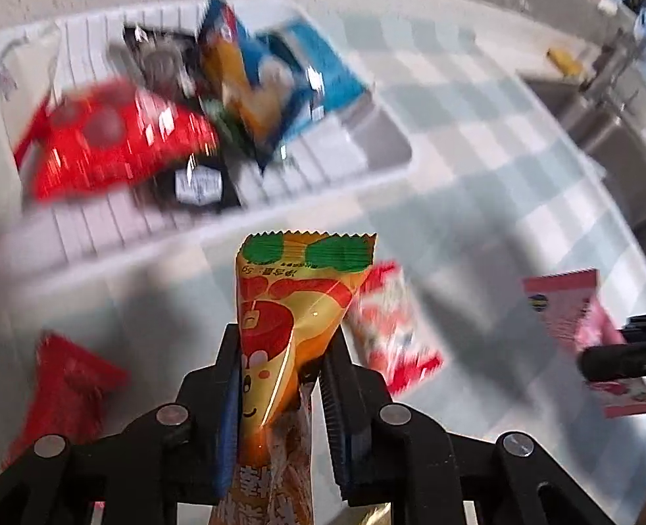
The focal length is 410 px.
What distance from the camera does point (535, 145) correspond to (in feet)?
1.382

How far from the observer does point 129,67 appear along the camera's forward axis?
0.234 meters

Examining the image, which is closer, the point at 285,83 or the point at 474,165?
the point at 285,83

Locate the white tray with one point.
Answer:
(348, 181)

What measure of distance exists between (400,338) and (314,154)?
0.133 metres

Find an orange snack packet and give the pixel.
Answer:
[289,339]

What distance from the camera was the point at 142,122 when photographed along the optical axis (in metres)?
0.149

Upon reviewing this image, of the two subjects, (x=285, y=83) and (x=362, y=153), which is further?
(x=362, y=153)

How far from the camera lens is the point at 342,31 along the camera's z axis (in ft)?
1.169

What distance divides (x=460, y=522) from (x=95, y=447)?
7.0 cm

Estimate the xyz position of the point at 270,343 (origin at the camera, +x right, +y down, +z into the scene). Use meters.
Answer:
(-0.013, 0.020, 0.100)

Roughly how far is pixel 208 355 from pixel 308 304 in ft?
0.329

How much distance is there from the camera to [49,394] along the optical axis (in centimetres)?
12.8

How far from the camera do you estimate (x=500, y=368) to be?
249mm

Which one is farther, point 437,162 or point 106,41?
point 437,162

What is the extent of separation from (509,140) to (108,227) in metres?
0.390

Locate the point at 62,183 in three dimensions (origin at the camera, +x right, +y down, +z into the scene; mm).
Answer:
(-98, -29, 132)

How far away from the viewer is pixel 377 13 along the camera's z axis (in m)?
0.387

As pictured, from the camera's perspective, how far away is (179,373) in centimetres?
17.4
